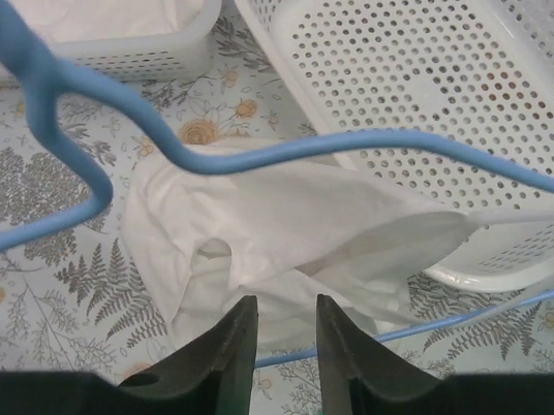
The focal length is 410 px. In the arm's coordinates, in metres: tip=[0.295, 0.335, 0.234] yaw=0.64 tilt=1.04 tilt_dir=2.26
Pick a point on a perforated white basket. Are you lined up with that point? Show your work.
Perforated white basket: pixel (513, 77)
Going straight down, the gripper lands at: (312, 314)
Error right in the image ≈ 0.187 m
Error up in the image ≈ 0.213 m
Image right, in the arm's axes = (cos(yaw), sin(yaw)) = (cos(0.64), sin(0.64)) = (0.802, 0.597)
Image up, in the arm's axes = (-sin(yaw), cos(yaw)) = (-0.597, 0.802)
Move = error right × image right + error up × image up = 0.187 × (0.802, 0.597) + 0.213 × (-0.597, 0.802) = (0.023, 0.282) m
Goal = tip + move = (0.295, 0.335) + (0.023, 0.282) = (0.318, 0.617) m
Distance to move = √(0.023² + 0.282²) = 0.283 m
Lined up (within 0.02 m)? 0.283 ≥ 0.02, so no
